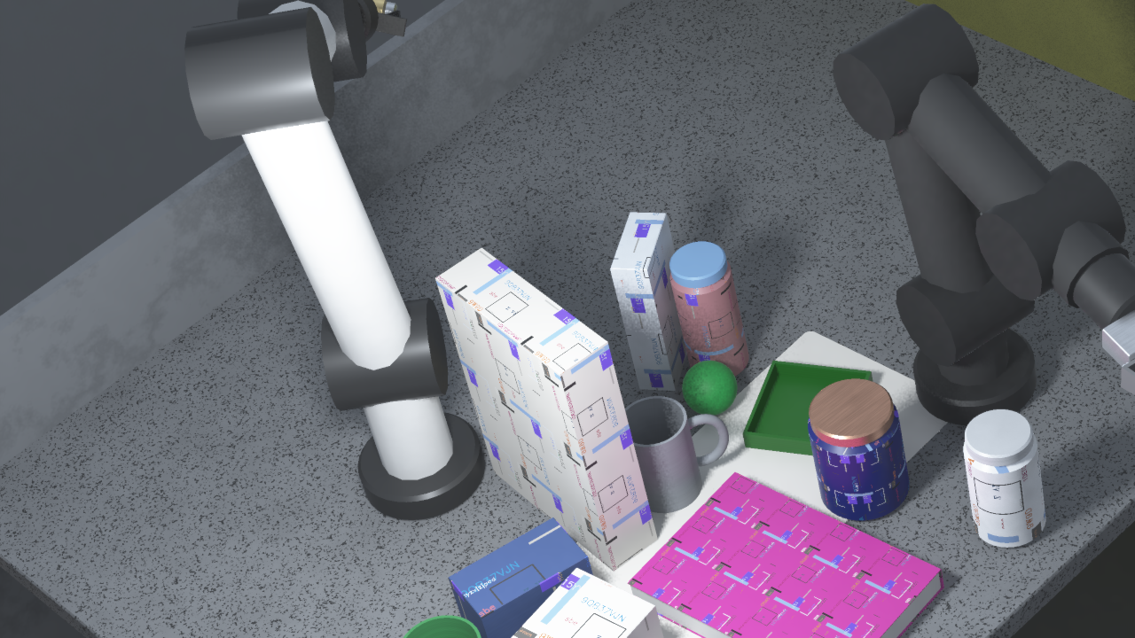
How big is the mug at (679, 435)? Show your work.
Real span ≈ 10.4 cm
Opposite edges: (671, 398), (695, 498)
Span in the image = √((695 − 671)² + (498 − 398)²) = 103 px
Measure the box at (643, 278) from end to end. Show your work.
Real span ≈ 19.1 cm
Opposite edges: (636, 213), (657, 389)
Span in the image = √((657 − 636)² + (389 − 213)²) = 177 px
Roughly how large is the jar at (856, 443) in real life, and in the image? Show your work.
Real span ≈ 13.8 cm
Opposite edges: (845, 380), (870, 518)
Span in the image = √((870 − 845)² + (518 − 380)²) = 140 px
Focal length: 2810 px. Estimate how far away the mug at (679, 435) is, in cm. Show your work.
Distance = focal length × real span ÷ span in the image = 2810 × 10.4 ÷ 103 = 283.7 cm
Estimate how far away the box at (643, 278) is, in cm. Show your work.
Distance = focal length × real span ÷ span in the image = 2810 × 19.1 ÷ 177 = 303.2 cm
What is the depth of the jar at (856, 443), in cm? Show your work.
Distance = focal length × real span ÷ span in the image = 2810 × 13.8 ÷ 140 = 277.0 cm
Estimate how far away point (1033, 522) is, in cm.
267.0
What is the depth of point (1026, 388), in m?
2.807
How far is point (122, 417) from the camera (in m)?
3.071
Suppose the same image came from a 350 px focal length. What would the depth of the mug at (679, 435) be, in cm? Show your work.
Distance = focal length × real span ÷ span in the image = 350 × 10.4 ÷ 103 = 35.3 cm
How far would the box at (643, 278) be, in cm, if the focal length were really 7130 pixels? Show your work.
Distance = focal length × real span ÷ span in the image = 7130 × 19.1 ÷ 177 = 769.4 cm
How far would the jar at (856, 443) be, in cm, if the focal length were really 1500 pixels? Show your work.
Distance = focal length × real span ÷ span in the image = 1500 × 13.8 ÷ 140 = 147.9 cm
